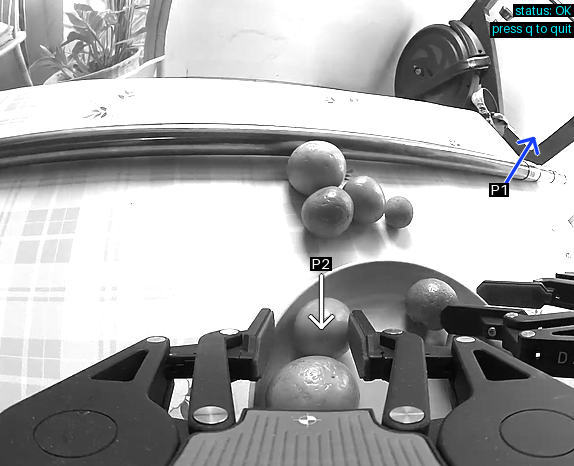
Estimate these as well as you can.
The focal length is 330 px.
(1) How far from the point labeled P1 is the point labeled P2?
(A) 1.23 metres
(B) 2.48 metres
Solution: A
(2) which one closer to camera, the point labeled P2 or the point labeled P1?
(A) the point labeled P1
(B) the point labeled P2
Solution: B
